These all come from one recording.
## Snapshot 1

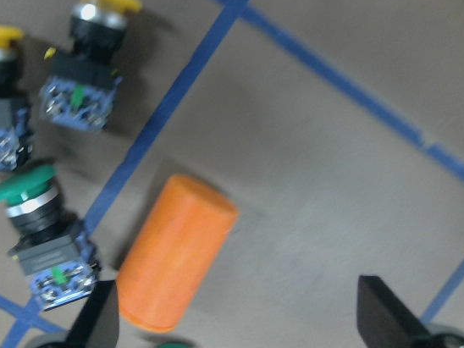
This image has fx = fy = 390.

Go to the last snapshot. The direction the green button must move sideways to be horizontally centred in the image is right.
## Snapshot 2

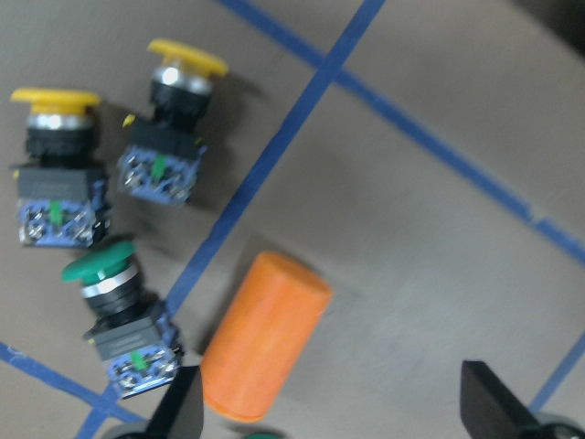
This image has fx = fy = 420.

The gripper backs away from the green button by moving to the right.
